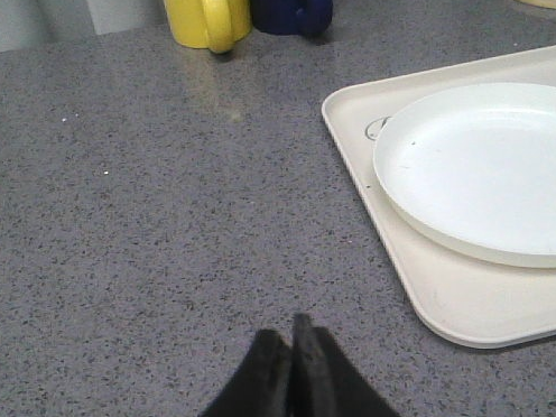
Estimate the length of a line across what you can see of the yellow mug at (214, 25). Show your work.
Physical span ≈ 8.5 cm
Edges: (169, 25), (251, 25)
Span in pixels = 251 − 169 = 82 px
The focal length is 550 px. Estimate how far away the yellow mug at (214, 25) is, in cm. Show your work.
Distance = focal length × physical span / span in pixels = 550 × 8.5 / 82 = 57.0 cm
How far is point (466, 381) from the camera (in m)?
0.264
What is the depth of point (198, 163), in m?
0.422
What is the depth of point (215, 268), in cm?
33.6
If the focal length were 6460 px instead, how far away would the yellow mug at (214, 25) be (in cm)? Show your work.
Distance = focal length × physical span / span in pixels = 6460 × 8.5 / 82 = 669.6 cm
